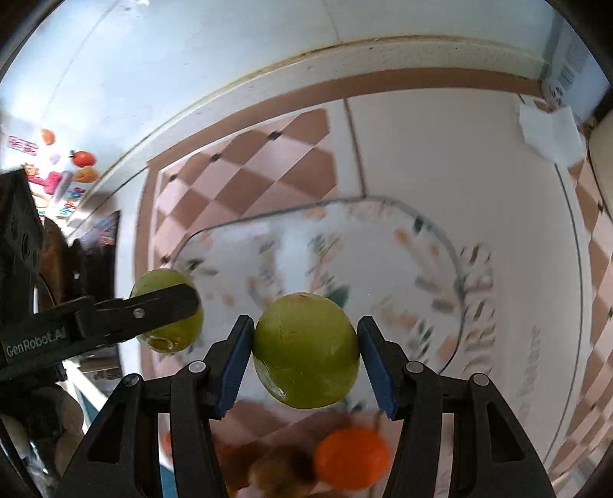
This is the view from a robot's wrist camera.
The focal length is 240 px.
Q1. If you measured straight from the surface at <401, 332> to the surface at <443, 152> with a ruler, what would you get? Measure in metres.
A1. ~0.159 metres

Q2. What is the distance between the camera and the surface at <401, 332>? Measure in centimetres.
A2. ~16.0 centimetres

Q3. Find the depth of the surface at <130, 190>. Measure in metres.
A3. ~0.342 metres

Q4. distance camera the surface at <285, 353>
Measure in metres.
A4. ~0.099 metres

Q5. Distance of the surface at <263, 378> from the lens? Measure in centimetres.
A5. ~10.5 centimetres

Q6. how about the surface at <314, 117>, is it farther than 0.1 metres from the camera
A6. yep

